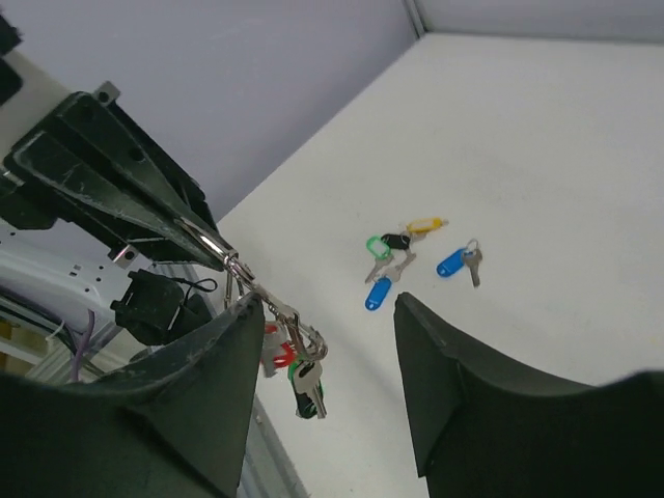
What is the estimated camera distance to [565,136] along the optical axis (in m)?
0.52

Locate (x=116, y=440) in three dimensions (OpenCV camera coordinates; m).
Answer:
(-0.029, 0.025, 0.053)

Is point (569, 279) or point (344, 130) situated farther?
point (344, 130)

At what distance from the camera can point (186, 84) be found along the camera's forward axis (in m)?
0.74

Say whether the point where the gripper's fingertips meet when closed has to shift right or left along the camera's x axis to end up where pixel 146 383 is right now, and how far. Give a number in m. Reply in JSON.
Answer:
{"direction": "left", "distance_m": 0.029}

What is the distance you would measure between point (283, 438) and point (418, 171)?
41.6cm

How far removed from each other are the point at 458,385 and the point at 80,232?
33.87 inches

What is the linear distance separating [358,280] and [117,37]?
56.6 cm

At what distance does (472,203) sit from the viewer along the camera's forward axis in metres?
0.53

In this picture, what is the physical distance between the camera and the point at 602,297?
0.38 m

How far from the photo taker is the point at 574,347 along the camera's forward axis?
1.206 feet

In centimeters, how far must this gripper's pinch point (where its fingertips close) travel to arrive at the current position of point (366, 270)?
40.3

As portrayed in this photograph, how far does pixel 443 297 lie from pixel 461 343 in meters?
0.39

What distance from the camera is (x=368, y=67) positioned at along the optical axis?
0.91 metres

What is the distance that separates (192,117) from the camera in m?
0.78

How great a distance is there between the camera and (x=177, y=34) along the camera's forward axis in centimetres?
70.0

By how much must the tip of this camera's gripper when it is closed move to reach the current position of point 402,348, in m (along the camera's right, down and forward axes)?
(0.024, 0.014, -0.018)

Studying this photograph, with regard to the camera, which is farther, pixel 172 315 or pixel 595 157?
pixel 172 315

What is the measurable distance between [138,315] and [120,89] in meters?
0.42

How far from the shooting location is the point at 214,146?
0.82 metres

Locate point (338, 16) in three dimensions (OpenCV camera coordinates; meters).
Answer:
(0.011, -0.484, 0.823)

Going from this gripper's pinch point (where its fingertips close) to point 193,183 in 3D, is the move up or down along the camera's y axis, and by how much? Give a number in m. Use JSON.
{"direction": "up", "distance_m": 0.066}

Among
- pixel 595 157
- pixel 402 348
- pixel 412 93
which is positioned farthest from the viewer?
pixel 412 93

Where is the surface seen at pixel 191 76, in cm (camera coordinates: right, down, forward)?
(-26.3, -32.5, 74.1)

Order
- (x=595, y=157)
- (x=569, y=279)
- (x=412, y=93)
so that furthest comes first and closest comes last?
(x=412, y=93) → (x=595, y=157) → (x=569, y=279)

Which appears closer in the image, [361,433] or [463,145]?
[361,433]

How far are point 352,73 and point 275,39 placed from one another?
7.54 inches
